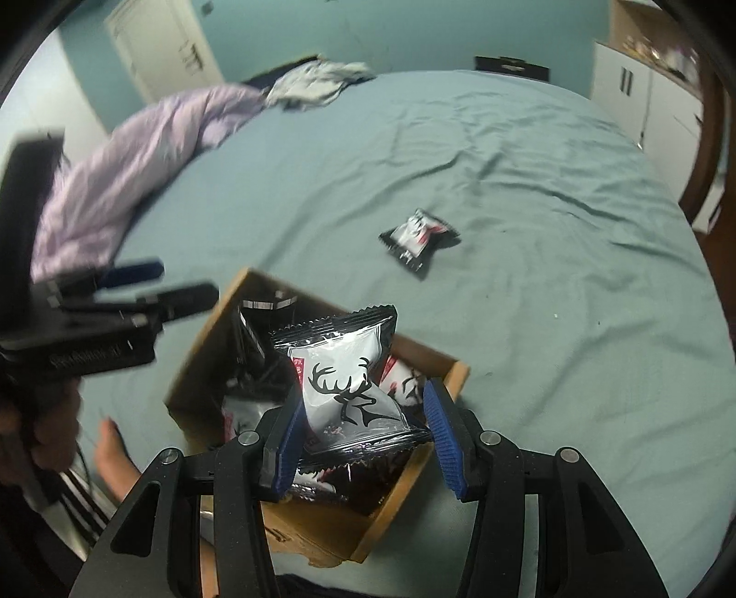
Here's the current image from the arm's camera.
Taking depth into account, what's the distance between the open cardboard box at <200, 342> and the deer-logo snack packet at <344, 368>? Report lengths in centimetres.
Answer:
14
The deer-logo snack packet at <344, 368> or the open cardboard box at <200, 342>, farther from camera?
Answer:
open cardboard box
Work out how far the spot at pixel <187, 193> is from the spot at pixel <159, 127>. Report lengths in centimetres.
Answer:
28
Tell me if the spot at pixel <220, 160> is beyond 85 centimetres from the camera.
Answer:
no
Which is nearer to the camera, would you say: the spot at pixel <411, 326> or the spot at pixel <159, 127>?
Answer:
spot at pixel <411, 326>
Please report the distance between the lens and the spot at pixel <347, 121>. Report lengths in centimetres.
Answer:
48
